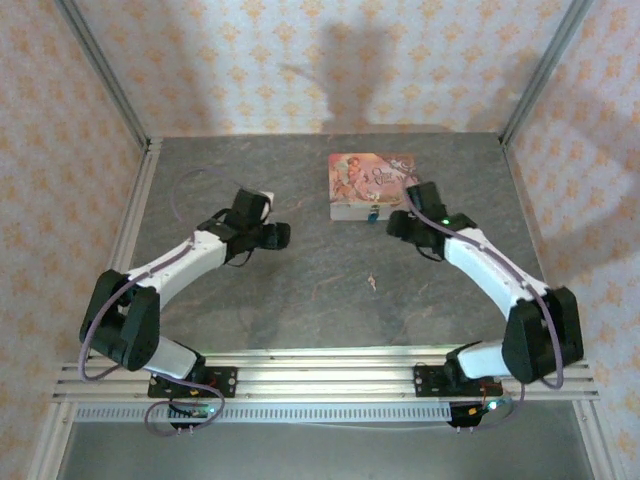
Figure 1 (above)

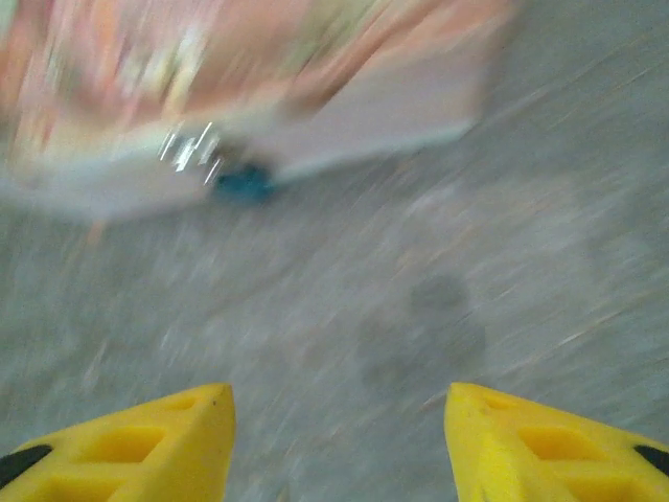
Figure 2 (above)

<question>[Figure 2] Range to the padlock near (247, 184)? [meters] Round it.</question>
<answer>0.20</answer>
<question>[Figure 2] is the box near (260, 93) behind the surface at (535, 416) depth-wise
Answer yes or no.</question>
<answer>Yes.</answer>
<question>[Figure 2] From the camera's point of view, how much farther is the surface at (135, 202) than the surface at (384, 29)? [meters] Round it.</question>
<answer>0.09</answer>
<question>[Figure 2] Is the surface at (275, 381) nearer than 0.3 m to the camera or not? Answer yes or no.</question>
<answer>Yes.</answer>
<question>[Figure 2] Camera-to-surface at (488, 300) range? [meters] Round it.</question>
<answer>0.20</answer>
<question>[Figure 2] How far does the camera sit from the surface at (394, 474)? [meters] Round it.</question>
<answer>0.20</answer>
